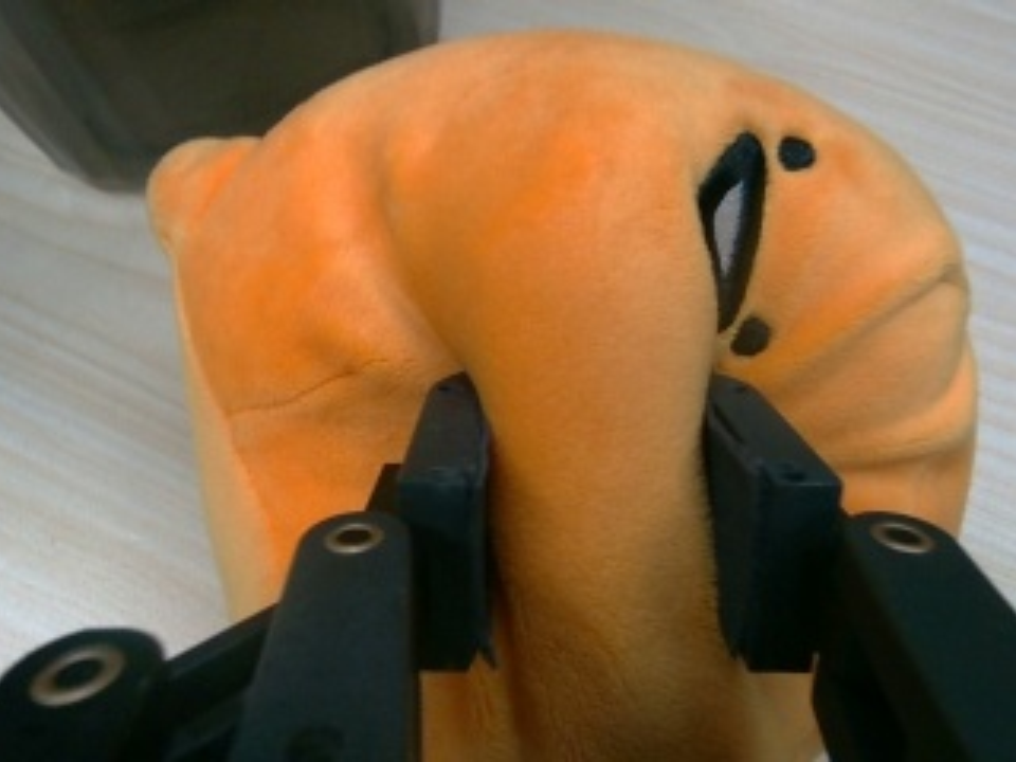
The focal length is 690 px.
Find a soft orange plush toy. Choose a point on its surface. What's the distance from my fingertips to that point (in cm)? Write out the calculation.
Where the fingertips would meet: at (580, 434), depth: about 11.2 cm
Soft orange plush toy: at (569, 214), depth: about 8.7 cm
Ahead = object depth - fingertip depth = 8.7 - 11.2 = -2.5 cm
Right of the fingertips: about -0.3 cm
Down from the fingertips: about -3.0 cm
Straight-line distance = sqrt(ahead^2 + right^2 + down^2) = sqrt((-2.5)^2 + (-0.3)^2 + (-3.0)^2) = 3.9 cm
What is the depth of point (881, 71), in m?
0.240
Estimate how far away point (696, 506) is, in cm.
8.8
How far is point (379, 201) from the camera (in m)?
0.110
